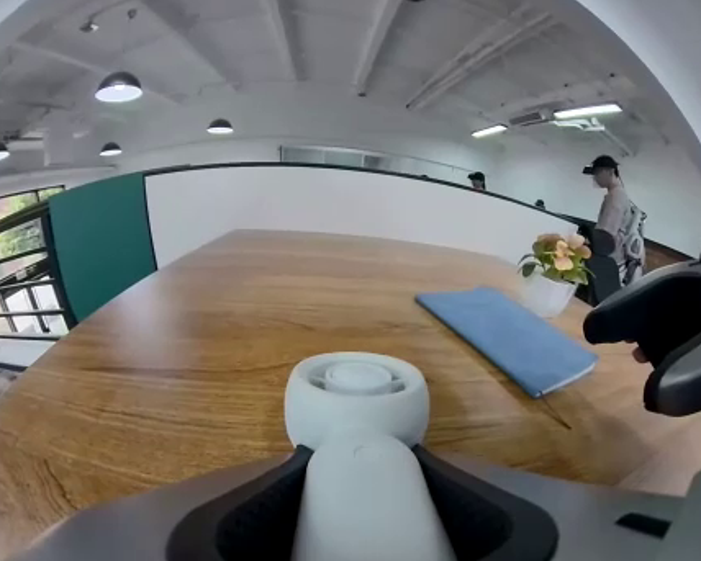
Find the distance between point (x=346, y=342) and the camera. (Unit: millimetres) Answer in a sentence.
Relative to the camera, point (x=346, y=342) sits at a depth of 230 millimetres.
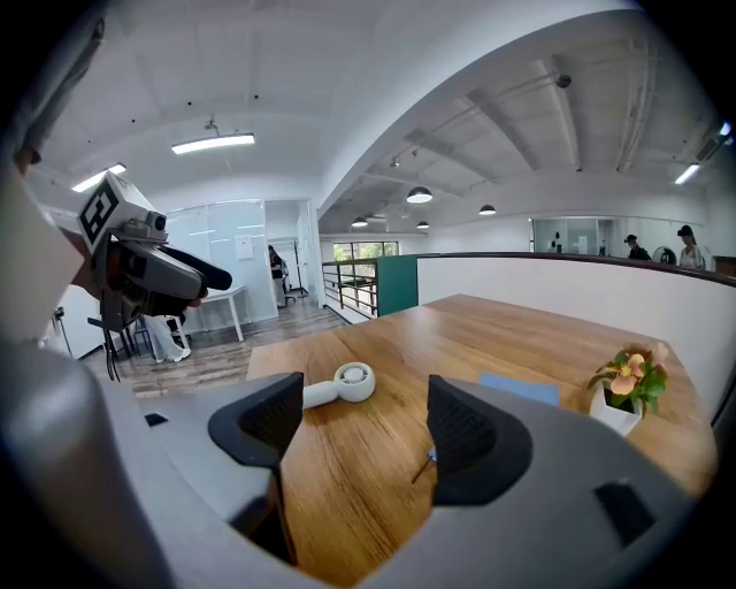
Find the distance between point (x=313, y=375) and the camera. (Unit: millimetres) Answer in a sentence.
Relative to the camera, point (x=313, y=375) sits at a depth of 350 millimetres.
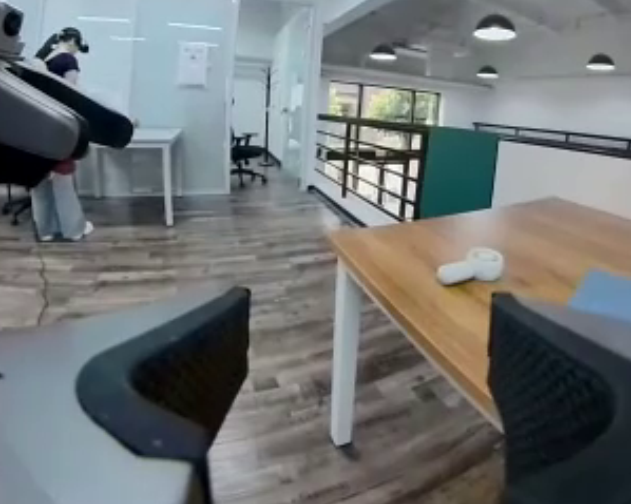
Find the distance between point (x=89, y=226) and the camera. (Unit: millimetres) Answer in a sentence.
Relative to the camera, point (x=89, y=226) sits at a depth of 2623 millimetres.
